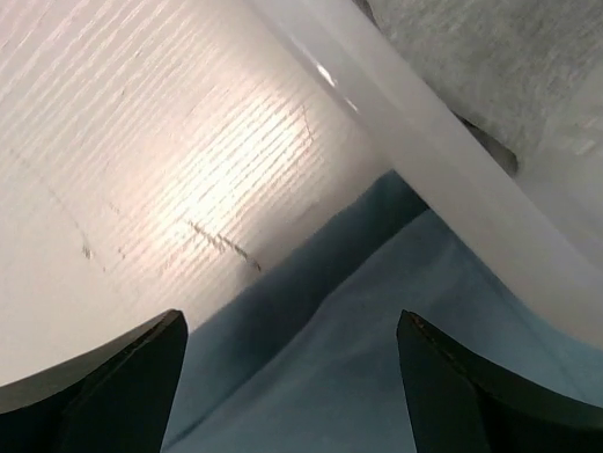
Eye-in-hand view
Suppose a robot drags the cloth located at 507,55 a little to the right. Relative to the image, is that toward the centre or away from the centre?
Away from the centre

If I add a logo on one half, which half keeps it off the part of the white basket located at 579,234, left or right?
Left

